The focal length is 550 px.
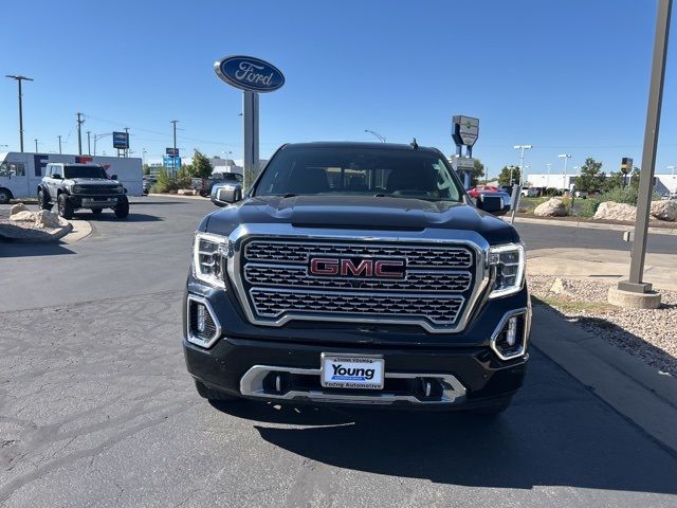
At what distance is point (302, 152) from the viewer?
4.89m

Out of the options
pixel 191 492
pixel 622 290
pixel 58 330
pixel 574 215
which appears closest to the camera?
pixel 191 492

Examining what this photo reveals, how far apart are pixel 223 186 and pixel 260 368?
2.39 m

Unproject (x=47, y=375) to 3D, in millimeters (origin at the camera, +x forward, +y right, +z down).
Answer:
(4371, -2330, 968)

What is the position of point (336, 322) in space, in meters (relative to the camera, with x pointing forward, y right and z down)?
(2.95, -0.01, 0.37)

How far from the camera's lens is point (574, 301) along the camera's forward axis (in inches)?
291

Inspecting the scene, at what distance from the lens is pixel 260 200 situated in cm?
378

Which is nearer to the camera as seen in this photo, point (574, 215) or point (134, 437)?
point (134, 437)

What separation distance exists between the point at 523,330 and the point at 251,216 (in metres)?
1.66

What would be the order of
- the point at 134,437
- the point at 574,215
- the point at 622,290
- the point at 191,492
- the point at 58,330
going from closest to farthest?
the point at 191,492 < the point at 134,437 < the point at 58,330 < the point at 622,290 < the point at 574,215

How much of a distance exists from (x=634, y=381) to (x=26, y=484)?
14.6ft

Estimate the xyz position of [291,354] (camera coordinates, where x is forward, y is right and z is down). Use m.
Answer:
(2.86, -0.25, 0.52)

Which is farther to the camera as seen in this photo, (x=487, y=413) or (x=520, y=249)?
(x=487, y=413)

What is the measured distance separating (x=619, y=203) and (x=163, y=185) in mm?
43078

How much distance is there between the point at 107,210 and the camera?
24.1 metres

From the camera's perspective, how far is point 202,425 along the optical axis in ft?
11.8

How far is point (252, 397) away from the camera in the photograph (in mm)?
3000

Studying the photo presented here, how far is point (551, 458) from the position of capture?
10.8 ft

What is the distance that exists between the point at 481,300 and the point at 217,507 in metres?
1.73

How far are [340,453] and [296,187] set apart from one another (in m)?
2.08

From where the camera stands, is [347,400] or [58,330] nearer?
[347,400]

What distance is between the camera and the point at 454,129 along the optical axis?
49.2ft

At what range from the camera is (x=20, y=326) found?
224 inches
